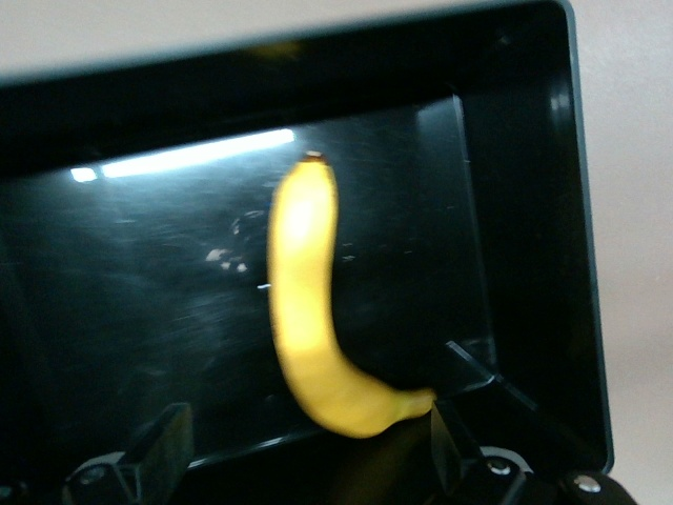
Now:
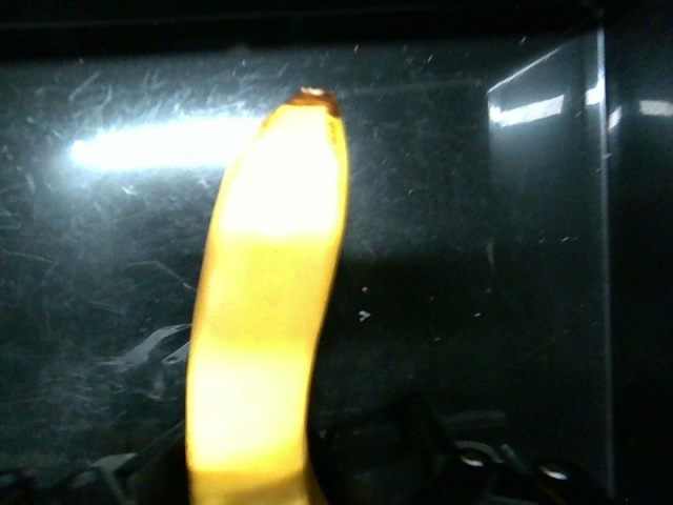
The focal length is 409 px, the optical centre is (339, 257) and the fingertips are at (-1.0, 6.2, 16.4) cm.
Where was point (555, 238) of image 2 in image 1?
[445, 207]
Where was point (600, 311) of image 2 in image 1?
[473, 244]
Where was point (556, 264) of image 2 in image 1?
[447, 221]
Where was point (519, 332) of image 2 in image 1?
[432, 259]
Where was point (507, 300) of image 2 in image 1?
[423, 242]
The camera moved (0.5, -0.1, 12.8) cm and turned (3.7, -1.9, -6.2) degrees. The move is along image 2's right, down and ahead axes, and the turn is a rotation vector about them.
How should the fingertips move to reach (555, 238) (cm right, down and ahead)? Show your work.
In image 1: (445, 207)
Lens distortion: small
Without the rotation = (445, 207) rotated by (-3.7, 1.9, 6.2) degrees = (462, 246)
Parallax in x = 462 - 555 = -93 px
Pixels from centre = 462 - 339 = 123 px
Depth = (focal length · move right - pixels from centre · move ahead) / parallax = (409 · 0.5 - 123 · 12.8) / (-93) = (204.5 - 1574.4) / (-93) = -1369.9 / (-93) = 14.7 cm
Right of the camera = (x - centre x) · depth / focal length = (555 - 339) · 14.7 / 409 = 7.8 cm
Down from the camera = (y - centre y) · depth / focal length = (238 - 257) · 14.7 / 409 = -0.7 cm
Offset = (right, down, depth) - fingertips = (7.8, -0.7, 14.7) - (-1.0, 6.2, 16.4) = (8.8, -6.9, -1.7) cm
Would the fingertips close on that exact spot? no
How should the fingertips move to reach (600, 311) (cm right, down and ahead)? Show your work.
In image 1: (473, 244)
Lens distortion: small
Without the rotation = (473, 244) rotated by (-3.7, 1.9, 6.2) degrees = (488, 286)
Parallax in x = 488 - 600 = -112 px
Pixels from centre = 488 - 339 = 149 px
Depth = (focal length · move right - pixels from centre · move ahead) / parallax = (409 · 0.5 - 149 · 12.8) / (-112) = (204.5 - 1907.2) / (-112) = -1702.7 / (-112) = 15.2 cm
Right of the camera ≈ 9.8 cm
Down from the camera ≈ 2.1 cm
Offset = (right, down, depth) - fingertips = (9.8, 2.1, 15.2) - (-1.0, 6.2, 16.4) = (10.8, -4.1, -1.2) cm
Would the fingertips close on that exact spot? no
